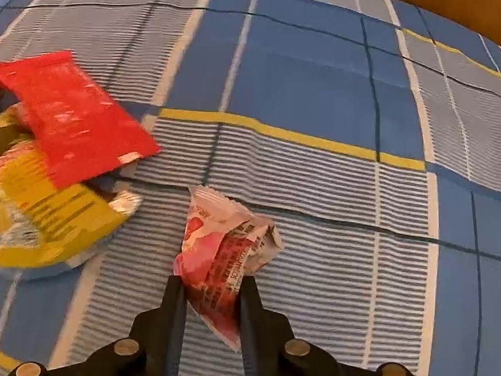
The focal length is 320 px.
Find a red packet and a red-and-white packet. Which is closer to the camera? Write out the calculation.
Red packet: pixel (87, 137), depth ≈ 15.1 cm
Red-and-white packet: pixel (227, 241), depth ≈ 11.2 cm
Compare the depths: 11.2 < 15.1
Answer: red-and-white packet
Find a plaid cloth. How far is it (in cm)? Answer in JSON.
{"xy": [443, 205], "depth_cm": 15.5}
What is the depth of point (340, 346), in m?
0.125
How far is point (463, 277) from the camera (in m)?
0.137
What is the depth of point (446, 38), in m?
0.228
